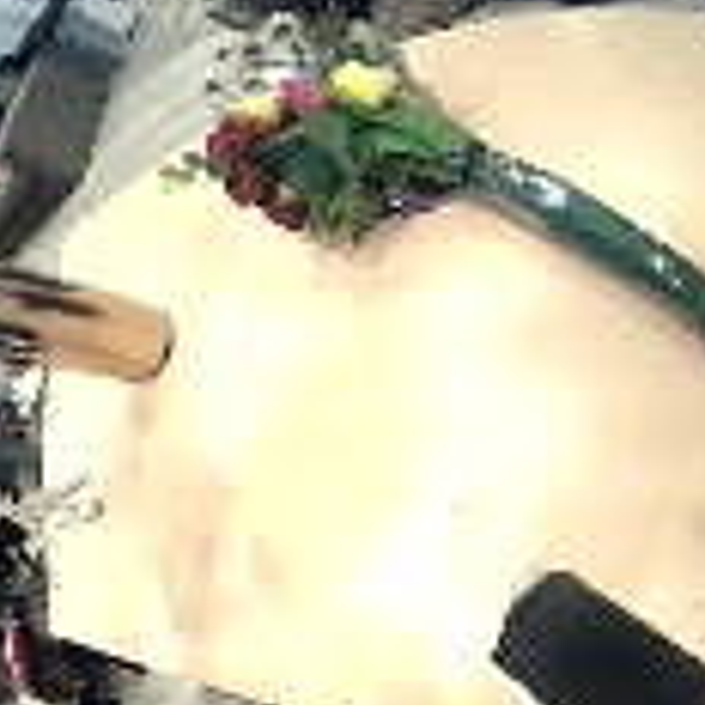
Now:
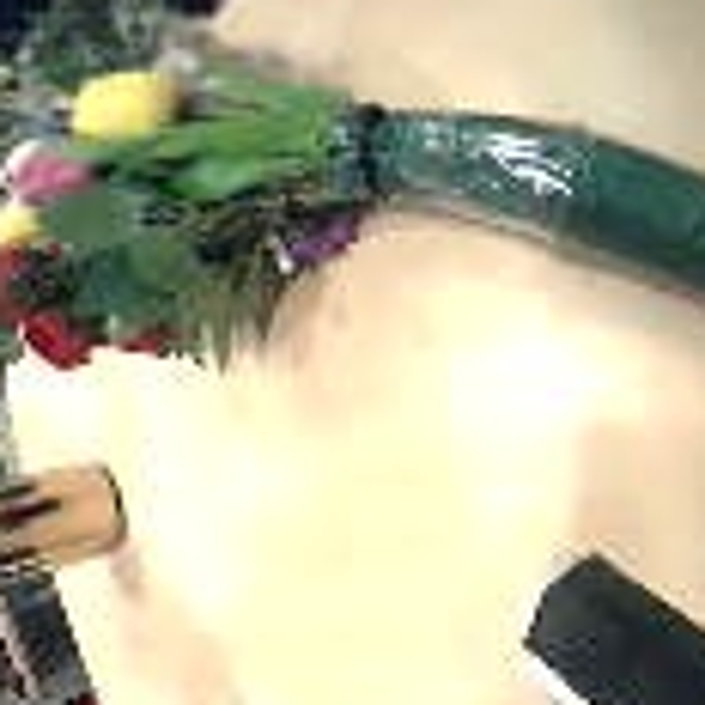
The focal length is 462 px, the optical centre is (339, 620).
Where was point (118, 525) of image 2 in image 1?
[159, 361]
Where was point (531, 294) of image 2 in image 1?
[525, 256]
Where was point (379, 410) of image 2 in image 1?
[422, 296]
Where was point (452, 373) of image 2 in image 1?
[472, 285]
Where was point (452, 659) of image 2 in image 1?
[430, 449]
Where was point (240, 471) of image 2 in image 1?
[304, 321]
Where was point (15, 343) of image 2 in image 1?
[223, 170]
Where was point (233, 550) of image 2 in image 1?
[275, 376]
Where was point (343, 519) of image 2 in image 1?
[376, 357]
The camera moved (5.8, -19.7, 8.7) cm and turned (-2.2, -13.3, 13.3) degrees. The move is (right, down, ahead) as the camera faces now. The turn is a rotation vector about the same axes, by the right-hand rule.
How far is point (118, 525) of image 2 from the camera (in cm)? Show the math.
Match in image 1: (159, 361)
Lens distortion: too large to triangulate
Estimated depth ≈ 44.5 cm
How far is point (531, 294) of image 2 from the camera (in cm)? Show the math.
Match in image 1: (525, 256)
Lens distortion: too large to triangulate
Estimated depth ≈ 15.5 cm
